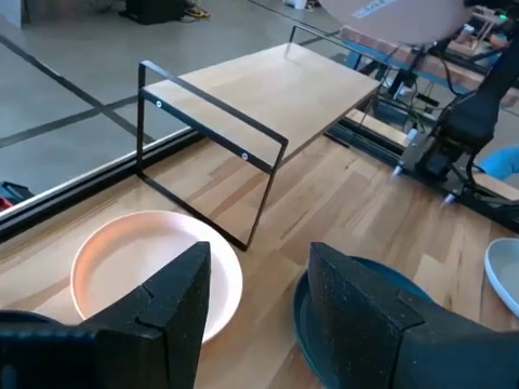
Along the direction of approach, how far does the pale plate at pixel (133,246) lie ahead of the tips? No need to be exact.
About 0.29 m.
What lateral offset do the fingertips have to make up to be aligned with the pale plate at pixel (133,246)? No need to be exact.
That's 0.13 m to the left.
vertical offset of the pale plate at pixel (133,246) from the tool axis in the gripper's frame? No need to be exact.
Shift 0.15 m down.
